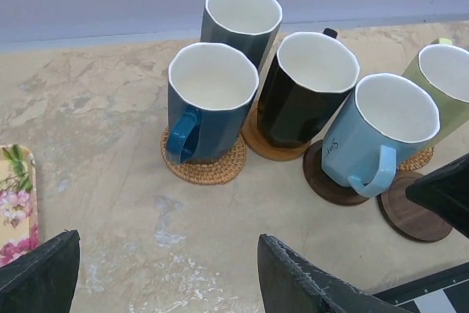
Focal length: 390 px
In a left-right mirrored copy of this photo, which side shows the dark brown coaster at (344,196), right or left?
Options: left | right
left
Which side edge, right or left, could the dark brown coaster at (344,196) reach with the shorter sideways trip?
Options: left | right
right
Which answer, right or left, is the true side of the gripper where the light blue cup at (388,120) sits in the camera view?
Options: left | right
right
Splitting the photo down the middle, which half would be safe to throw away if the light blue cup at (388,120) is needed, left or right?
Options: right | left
left
